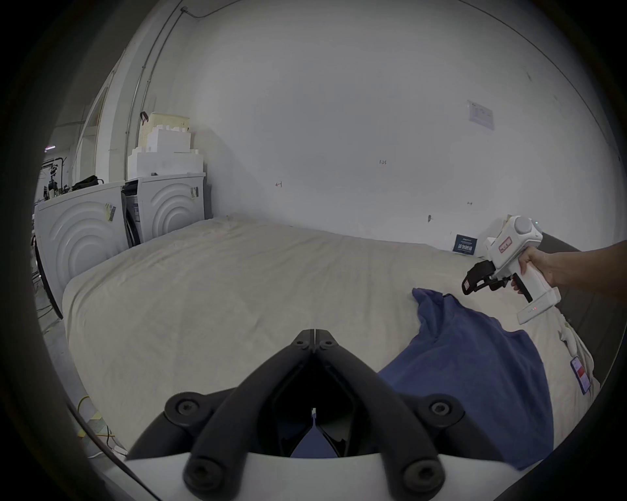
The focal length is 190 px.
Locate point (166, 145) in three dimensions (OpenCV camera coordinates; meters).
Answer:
(-0.925, -0.662, 0.790)

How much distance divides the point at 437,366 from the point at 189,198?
4.867 ft

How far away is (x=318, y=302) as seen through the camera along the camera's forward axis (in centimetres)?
43.5

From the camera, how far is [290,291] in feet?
1.535

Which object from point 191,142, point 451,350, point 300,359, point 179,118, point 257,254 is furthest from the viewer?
point 191,142

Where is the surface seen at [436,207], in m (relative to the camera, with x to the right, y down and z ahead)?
(0.736, -0.262, 0.941)

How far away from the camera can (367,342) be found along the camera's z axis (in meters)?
0.327

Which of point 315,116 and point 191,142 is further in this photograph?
point 191,142

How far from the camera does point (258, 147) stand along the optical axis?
110.4cm

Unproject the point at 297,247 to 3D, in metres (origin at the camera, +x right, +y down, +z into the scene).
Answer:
(-0.068, -0.016, 0.776)

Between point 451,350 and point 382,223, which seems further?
point 382,223

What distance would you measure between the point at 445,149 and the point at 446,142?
53 millimetres

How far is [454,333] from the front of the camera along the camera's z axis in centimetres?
32.7

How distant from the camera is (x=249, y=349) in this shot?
287 millimetres

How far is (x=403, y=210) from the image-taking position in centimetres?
100.5

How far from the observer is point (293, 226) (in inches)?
43.89

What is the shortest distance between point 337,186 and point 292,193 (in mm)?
295

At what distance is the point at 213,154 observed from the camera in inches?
47.36

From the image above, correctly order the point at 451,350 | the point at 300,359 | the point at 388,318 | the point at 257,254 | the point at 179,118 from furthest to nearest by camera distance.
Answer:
the point at 179,118 → the point at 257,254 → the point at 388,318 → the point at 451,350 → the point at 300,359

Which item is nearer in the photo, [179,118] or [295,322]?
[295,322]

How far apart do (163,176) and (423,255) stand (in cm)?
151.9

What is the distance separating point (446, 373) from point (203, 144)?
1882mm

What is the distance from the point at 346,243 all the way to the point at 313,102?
90.6 cm
